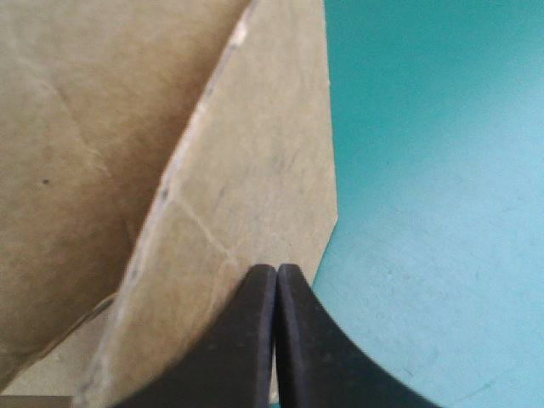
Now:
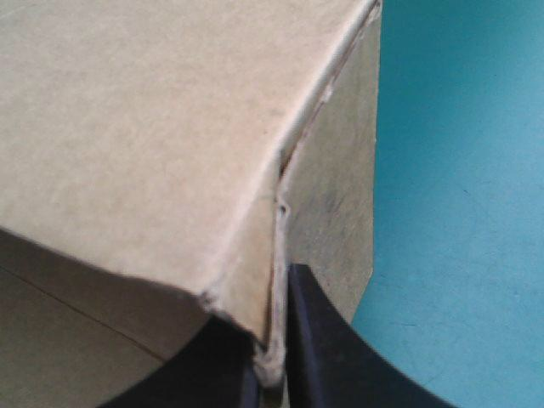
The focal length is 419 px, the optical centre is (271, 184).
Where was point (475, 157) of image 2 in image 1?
[393, 147]
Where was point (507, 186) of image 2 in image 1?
[409, 184]
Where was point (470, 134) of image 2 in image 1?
[399, 123]
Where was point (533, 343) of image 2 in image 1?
[367, 330]
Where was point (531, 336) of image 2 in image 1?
[368, 324]
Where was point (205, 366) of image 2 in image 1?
on the gripper
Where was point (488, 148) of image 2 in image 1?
[409, 141]
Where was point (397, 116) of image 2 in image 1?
[341, 85]
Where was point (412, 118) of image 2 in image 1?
[354, 91]
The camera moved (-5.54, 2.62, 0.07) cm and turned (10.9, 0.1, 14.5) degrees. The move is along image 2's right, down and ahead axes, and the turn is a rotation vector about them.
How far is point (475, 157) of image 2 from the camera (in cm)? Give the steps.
Same point in image 1: (393, 147)
Lens distortion: small
Without the rotation = (393, 147) rotated by (-10.9, -0.1, -14.5) degrees = (388, 197)
Shift in x = 388 - 475 = -87 px
Pixels from centre = 388 - 271 = 117 px
Depth = (focal length * move right - pixels from centre * move ahead) / shift = (419 * (-5.54) - 117 * 0.07) / (-87) = (-2321.26 - 8.19) / (-87) = -2329.45 / (-87) = 26.8 cm
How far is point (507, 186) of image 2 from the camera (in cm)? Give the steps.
Same point in image 1: (409, 184)
Lens distortion: small
Without the rotation = (409, 184) rotated by (-10.9, -0.1, -14.5) degrees = (415, 229)
Shift in x = 415 - 507 = -92 px
Pixels from centre = 415 - 271 = 144 px
Depth = (focal length * move right - pixels from centre * move ahead) / shift = (419 * (-5.54) - 144 * 0.07) / (-92) = (-2321.26 - 10.08) / (-92) = -2331.34 / (-92) = 25.3 cm
